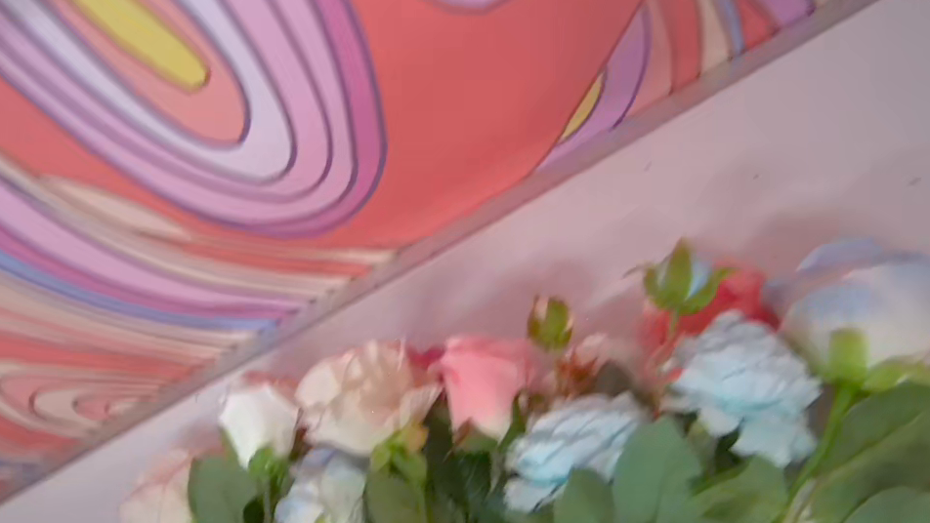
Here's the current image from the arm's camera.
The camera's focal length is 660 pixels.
If a robot that mixes up left and right were told to grab the one on the left in this view, which of the light blue blossom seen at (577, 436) or the white flower seen at (362, 395) would it grab? Answer: the light blue blossom
After rotating the picture half a turn, is the light blue blossom on the right or left of the white flower seen at (362, 395)? Answer: left
